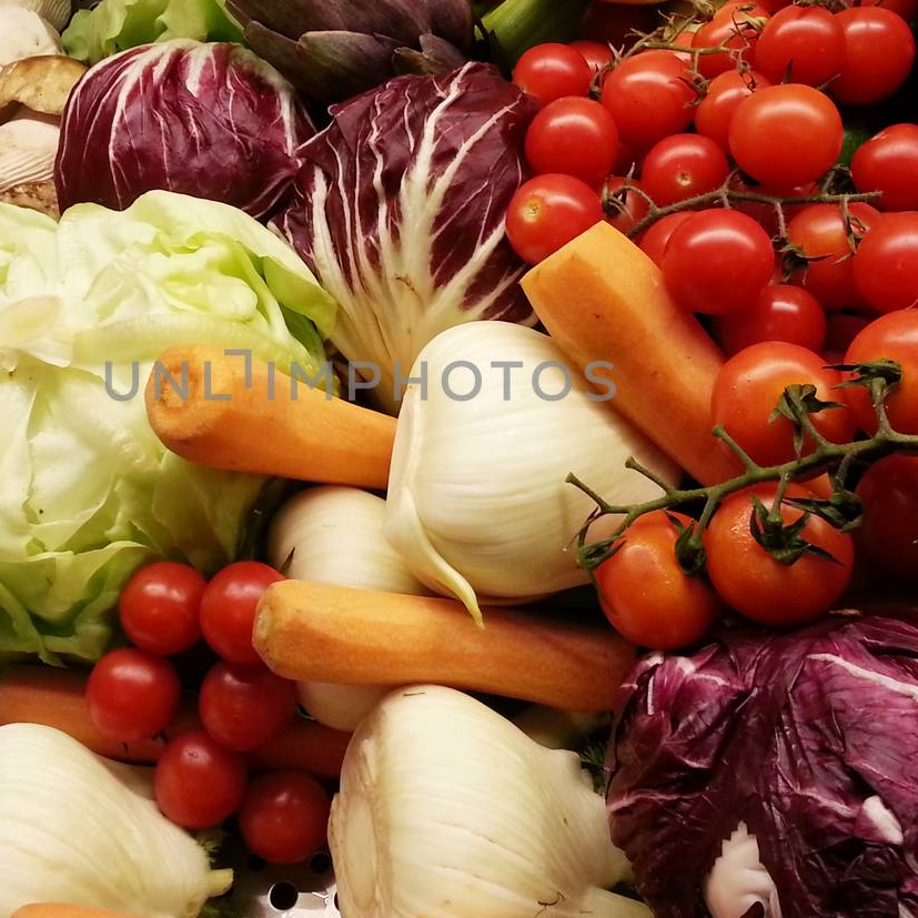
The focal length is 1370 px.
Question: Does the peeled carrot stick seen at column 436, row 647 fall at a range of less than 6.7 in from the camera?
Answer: no

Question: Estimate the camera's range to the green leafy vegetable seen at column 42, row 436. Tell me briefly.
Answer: 18.1 in, roughly.

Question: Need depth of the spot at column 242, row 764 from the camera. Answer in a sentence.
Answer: The spot at column 242, row 764 sits about 17.9 in away.

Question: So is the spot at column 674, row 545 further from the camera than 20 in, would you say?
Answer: no

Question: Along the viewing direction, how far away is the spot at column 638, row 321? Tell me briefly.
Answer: Somewhere near 16.1 in.

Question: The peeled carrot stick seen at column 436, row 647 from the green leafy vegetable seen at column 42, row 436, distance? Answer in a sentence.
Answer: It comes to 5.8 in.

